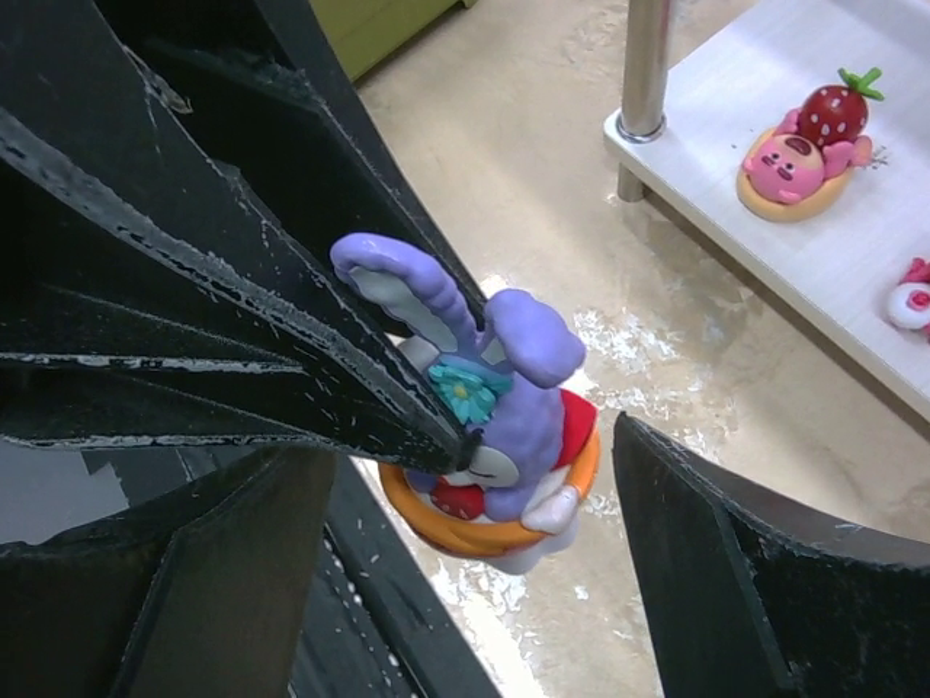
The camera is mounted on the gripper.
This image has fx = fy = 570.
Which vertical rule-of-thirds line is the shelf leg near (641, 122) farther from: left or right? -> Left
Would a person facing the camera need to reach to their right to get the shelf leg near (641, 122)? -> No
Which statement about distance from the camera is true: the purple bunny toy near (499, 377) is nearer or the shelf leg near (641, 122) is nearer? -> The purple bunny toy is nearer
